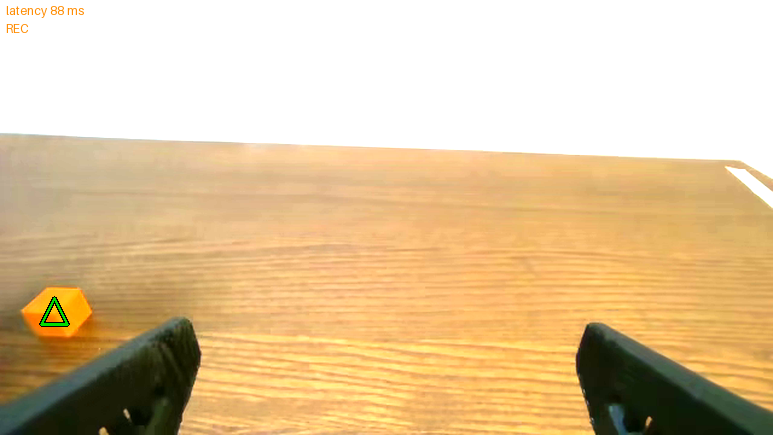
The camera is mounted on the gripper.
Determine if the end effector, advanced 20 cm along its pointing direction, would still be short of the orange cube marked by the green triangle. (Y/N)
N
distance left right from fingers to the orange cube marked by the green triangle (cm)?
left: 25.0
